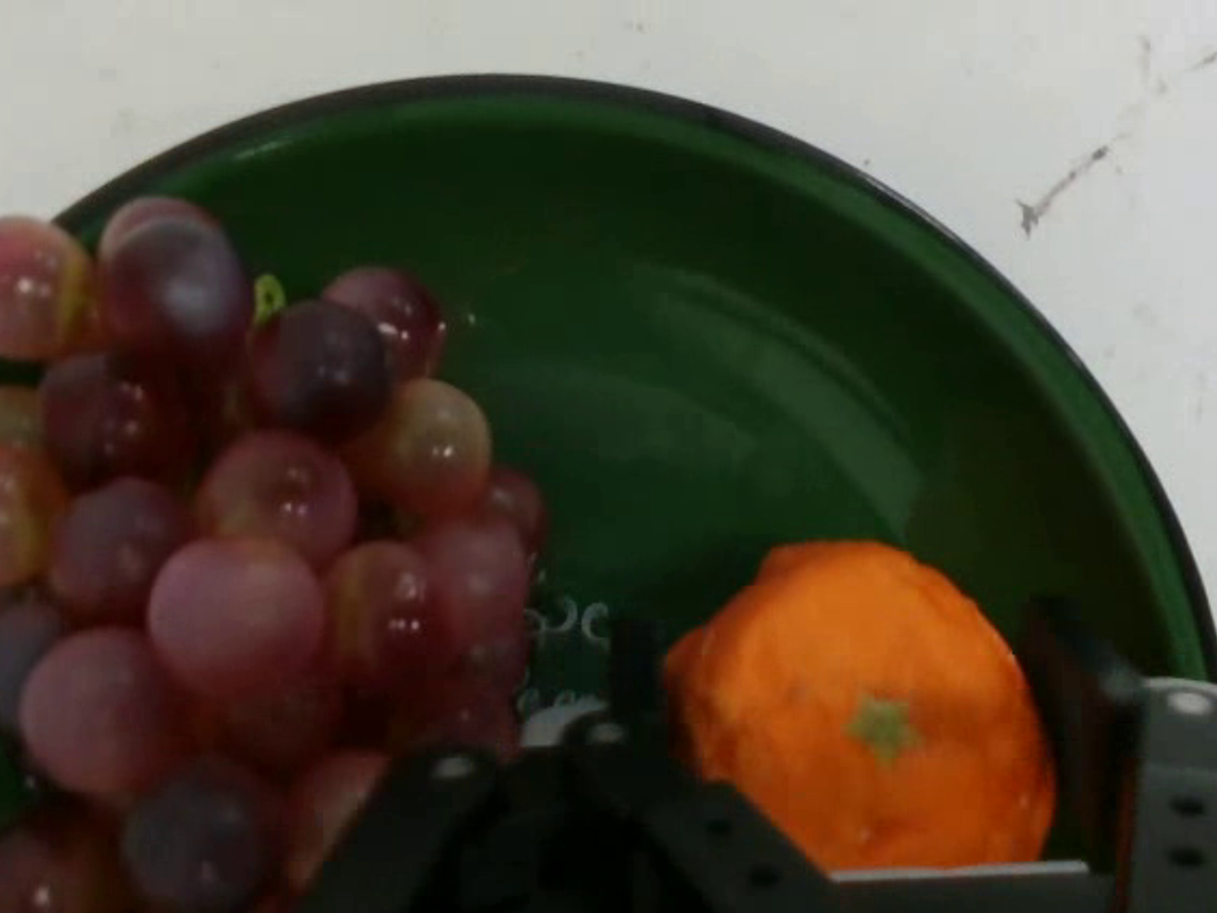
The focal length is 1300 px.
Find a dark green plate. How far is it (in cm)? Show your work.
Location: (726, 345)
Endpoints: (550, 570), (849, 168)
Size in the image = √((849 − 550)² + (570 − 168)²) = 501 px
Actual size ≈ 8.4 cm
Distance from the camera = focal length × actual size ÷ size in the image = 1300 × 8.4 ÷ 501 = 21.8 cm
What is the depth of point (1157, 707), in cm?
14.5
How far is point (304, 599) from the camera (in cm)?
16.2
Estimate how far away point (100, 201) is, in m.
0.205
